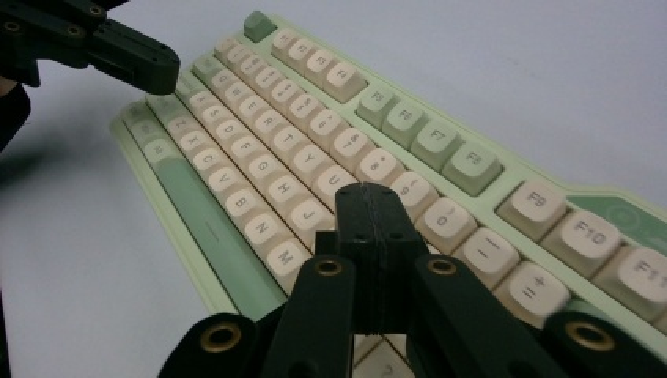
[request] So how far away from us is the point at [650, 79] in this picture? Tell me briefly.
[reply] Somewhere near 19.3cm.
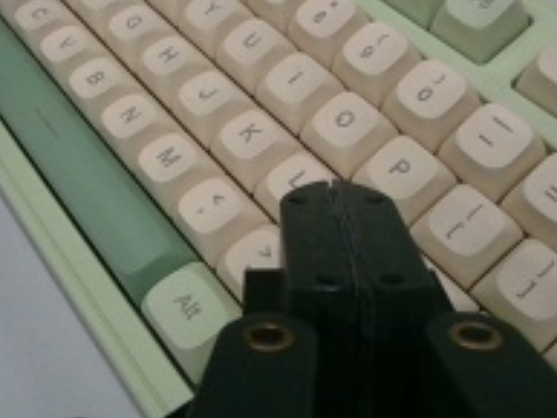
[request] So how far away from us is the point at [7, 85] in this picture? Tell me briefly.
[reply] Somewhere near 18.1cm.
